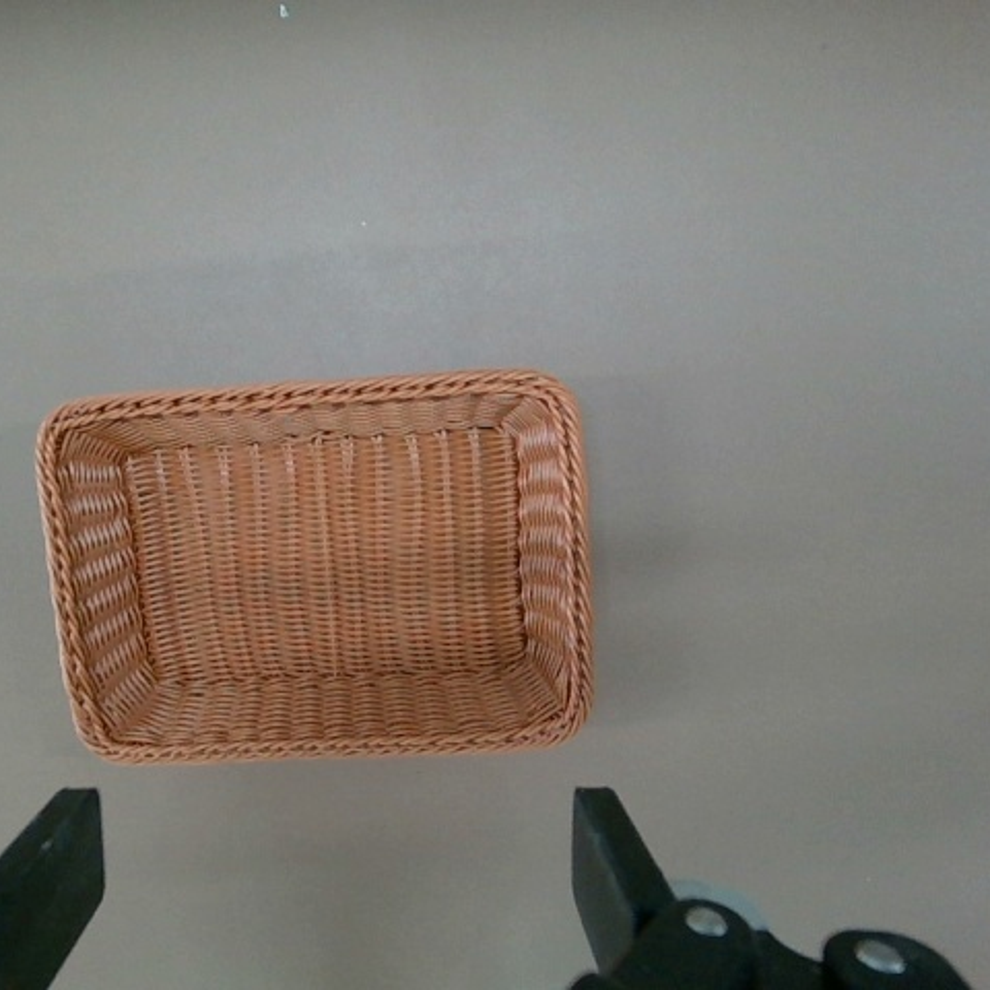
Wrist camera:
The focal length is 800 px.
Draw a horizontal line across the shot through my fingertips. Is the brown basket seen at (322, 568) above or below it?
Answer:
above
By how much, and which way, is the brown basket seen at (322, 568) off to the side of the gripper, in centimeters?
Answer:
left 3.8 cm
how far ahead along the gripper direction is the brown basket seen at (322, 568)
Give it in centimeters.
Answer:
39.9 cm
